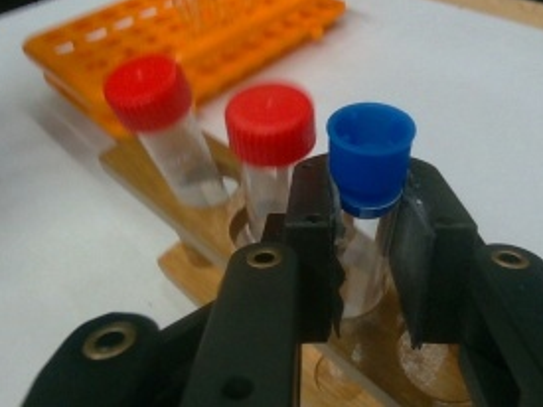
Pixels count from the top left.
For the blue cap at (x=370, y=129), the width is 1.3 cm.
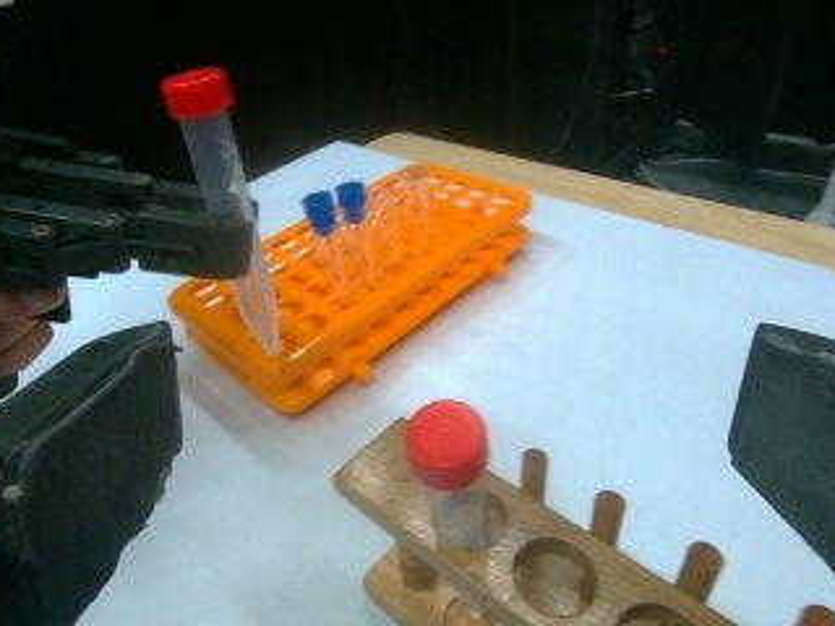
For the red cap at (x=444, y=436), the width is 2.0 cm.
